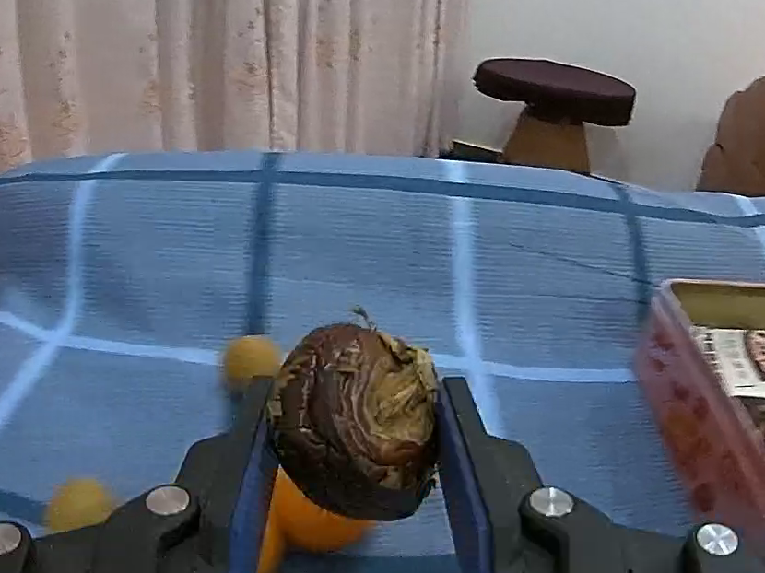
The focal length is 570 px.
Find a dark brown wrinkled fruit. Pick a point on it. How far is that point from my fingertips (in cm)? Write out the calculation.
Where the fingertips would meet: pixel (350, 395), depth ≈ 13.1 cm
Dark brown wrinkled fruit: pixel (354, 438), depth ≈ 9.1 cm
Forward = object depth - fingertip depth = 9.1 - 13.1 = -4.0 cm
Right of the fingertips ≈ 0.1 cm
Down from the fingertips ≈ -0.3 cm
Total distance = sqrt(forward^2 + right^2 + down^2) = sqrt((-4.0)^2 + 0.1^2 + (-0.3)^2) = 4.0 cm
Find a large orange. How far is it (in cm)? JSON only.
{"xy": [312, 530], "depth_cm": 16.0}
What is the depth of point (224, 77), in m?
1.269
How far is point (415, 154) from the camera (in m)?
2.337
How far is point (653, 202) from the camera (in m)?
0.309
